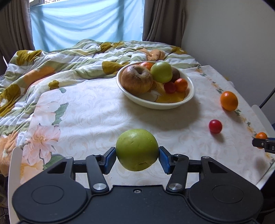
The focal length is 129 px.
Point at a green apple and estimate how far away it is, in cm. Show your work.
Location: (137, 149)
Endpoints: (116, 155), (158, 143)
Apparent size = √((158 - 116)² + (155 - 143)²) = 44 px
True size ≈ 4.5 cm
Depth = focal length × true size / apparent size = 129 × 4.5 / 44 = 13.2 cm
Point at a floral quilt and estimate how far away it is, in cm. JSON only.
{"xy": [51, 69], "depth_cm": 63.7}
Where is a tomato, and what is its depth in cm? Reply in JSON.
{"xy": [215, 126], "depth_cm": 23.1}
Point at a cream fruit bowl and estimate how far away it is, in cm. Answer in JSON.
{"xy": [155, 103], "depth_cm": 23.5}
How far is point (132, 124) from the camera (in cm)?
24.4
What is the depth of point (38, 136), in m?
0.21
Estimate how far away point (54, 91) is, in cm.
29.8
